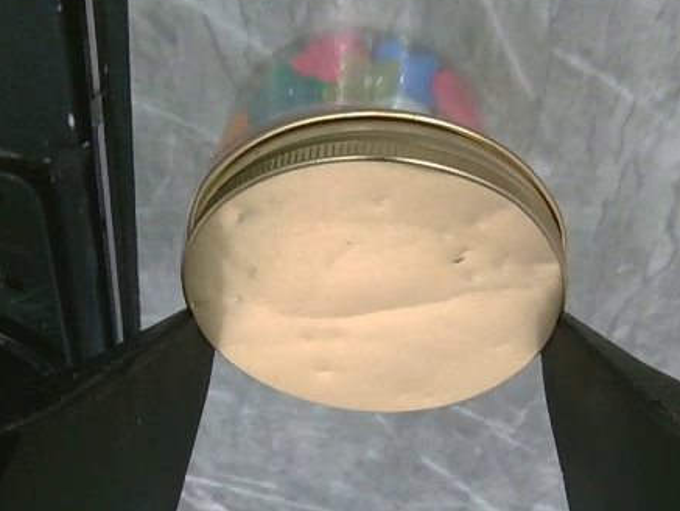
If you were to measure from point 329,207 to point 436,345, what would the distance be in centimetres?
4.4

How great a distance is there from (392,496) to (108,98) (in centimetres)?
25.5

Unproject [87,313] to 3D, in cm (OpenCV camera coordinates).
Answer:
(-10.1, 2.3, 25.5)

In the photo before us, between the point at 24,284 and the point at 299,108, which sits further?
the point at 24,284

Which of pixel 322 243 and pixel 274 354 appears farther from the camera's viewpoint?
pixel 274 354

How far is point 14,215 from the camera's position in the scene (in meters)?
0.22

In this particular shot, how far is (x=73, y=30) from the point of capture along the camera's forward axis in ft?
0.59

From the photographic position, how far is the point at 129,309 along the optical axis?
10.06 inches

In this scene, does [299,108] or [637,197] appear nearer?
[299,108]

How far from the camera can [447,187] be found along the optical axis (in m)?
0.11

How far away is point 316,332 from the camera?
0.451 ft

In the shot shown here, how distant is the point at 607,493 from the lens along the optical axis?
0.10m

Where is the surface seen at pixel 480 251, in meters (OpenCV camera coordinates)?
(0.028, -0.001, 0.120)

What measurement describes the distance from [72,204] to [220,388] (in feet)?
0.36

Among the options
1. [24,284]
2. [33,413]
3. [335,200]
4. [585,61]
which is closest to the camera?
[33,413]

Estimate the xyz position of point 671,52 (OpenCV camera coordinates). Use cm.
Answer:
(9.5, -5.9, 16.7)

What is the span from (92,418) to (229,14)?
119 mm

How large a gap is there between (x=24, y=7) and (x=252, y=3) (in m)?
0.06

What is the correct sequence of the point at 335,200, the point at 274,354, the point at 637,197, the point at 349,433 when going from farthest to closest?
the point at 349,433 → the point at 637,197 → the point at 274,354 → the point at 335,200

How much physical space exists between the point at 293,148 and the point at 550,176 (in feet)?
0.38

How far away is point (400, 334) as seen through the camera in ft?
0.45

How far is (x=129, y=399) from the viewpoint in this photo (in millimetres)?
109

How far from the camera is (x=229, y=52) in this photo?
17.9 centimetres
